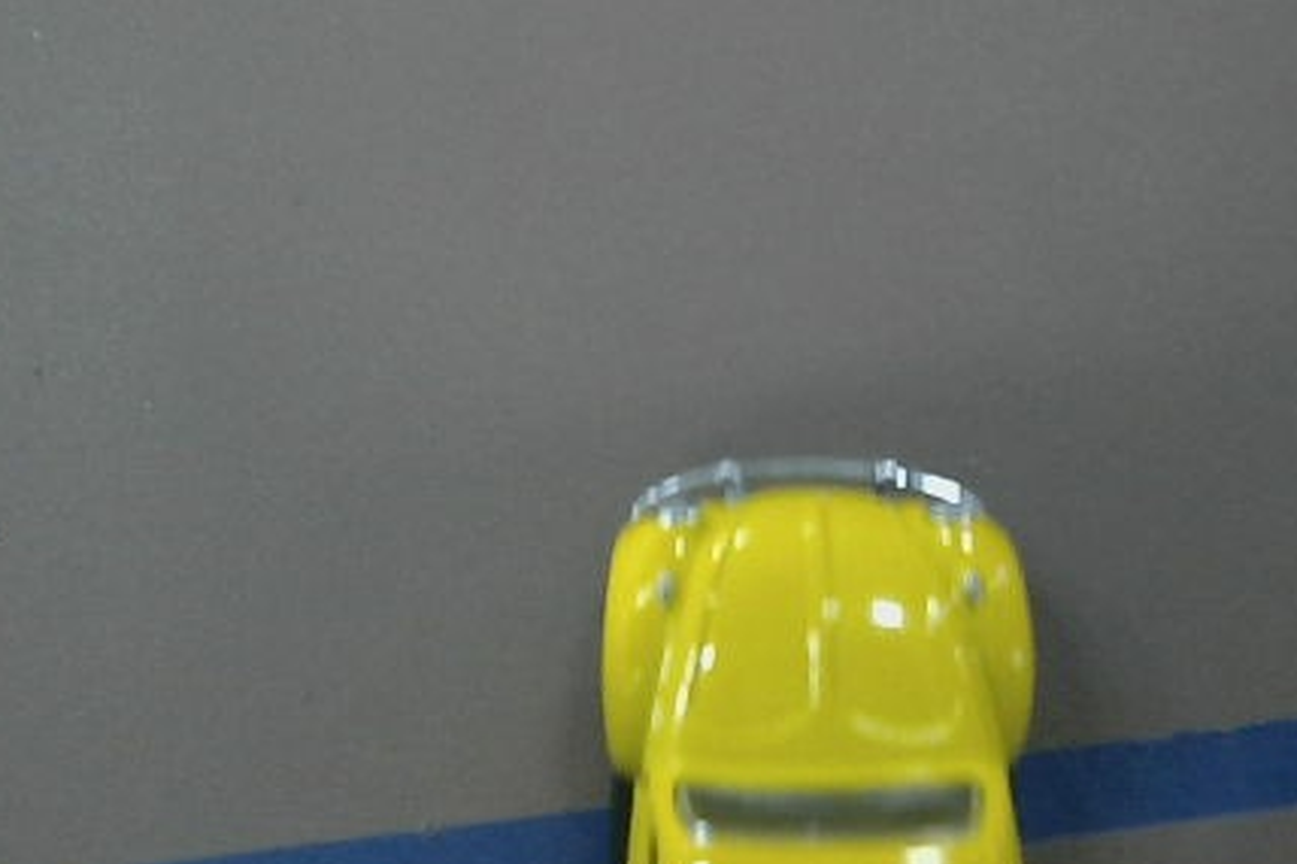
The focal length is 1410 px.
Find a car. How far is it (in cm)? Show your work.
Location: (813, 616)
Opposite edges: (612, 763), (1015, 753)
Size in pixels = √((1015 − 612)² + (763 − 753)²) = 403 px
True size ≈ 4.1 cm
Distance = focal length × true size ÷ size in pixels = 1410 × 4.1 ÷ 403 = 14.3 cm
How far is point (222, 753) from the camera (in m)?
0.168
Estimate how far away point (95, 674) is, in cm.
17.0
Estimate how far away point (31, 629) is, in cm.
17.2
